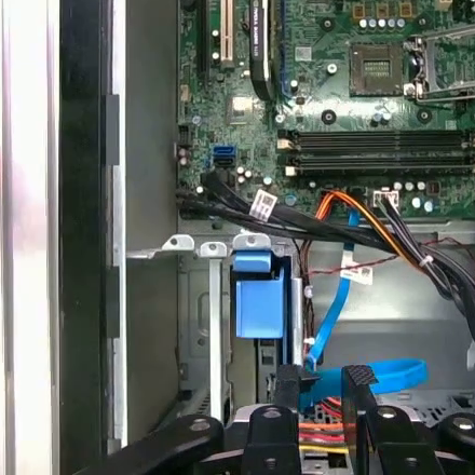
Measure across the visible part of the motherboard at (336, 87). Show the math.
Physical size ≈ 20.6 cm
Opposite edges: (179, 87), (443, 87)
Size in pixels = 443 - 179 = 264 px
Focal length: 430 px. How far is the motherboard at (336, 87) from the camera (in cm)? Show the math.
Depth = focal length * physical size / size in pixels = 430 * 20.6 / 264 = 33.6 cm
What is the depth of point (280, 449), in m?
0.092
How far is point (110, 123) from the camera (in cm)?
19.0
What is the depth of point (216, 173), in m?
0.291
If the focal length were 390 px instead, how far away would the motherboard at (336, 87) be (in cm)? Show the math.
Depth = focal length * physical size / size in pixels = 390 * 20.6 / 264 = 30.4 cm
